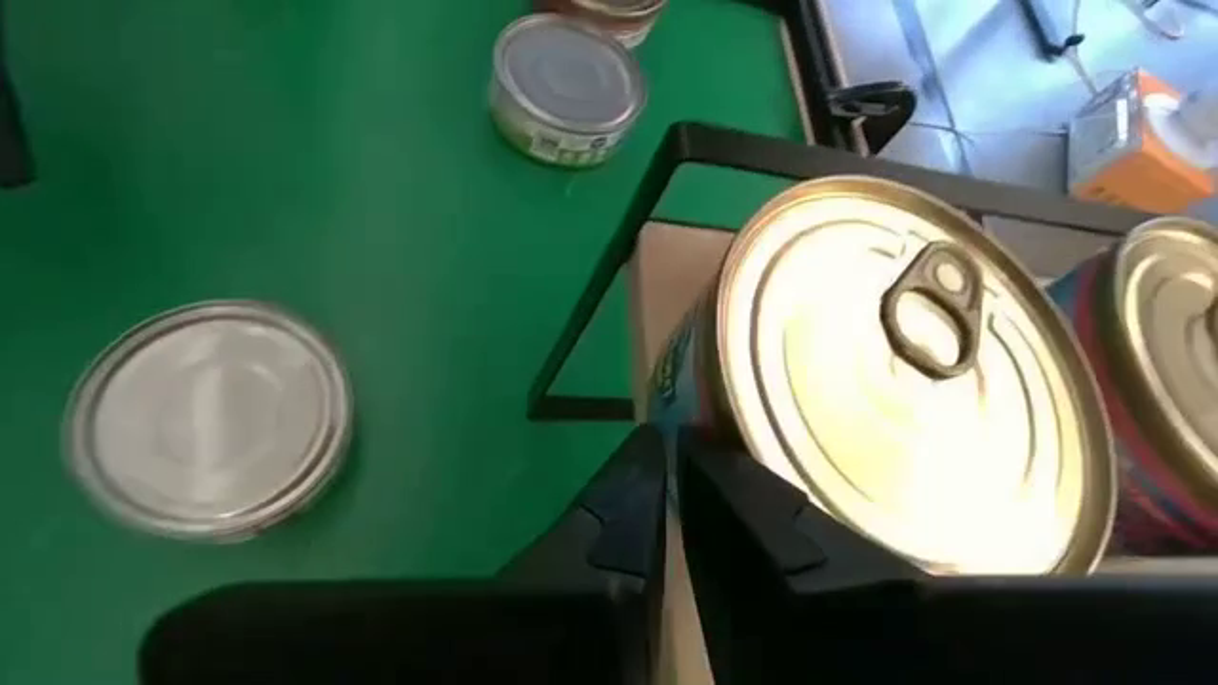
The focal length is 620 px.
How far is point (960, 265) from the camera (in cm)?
12.2
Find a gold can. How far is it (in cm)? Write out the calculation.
Pixel: (895, 370)
Edge pixels: (733, 241), (1110, 527)
Apparent size = √((1110 − 733)² + (527 − 241)²) = 473 px
Physical size ≈ 8.5 cm
Distance from the camera = focal length × physical size / apparent size = 620 × 8.5 / 473 = 11.1 cm
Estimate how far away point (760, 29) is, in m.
0.468
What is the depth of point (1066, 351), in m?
0.125
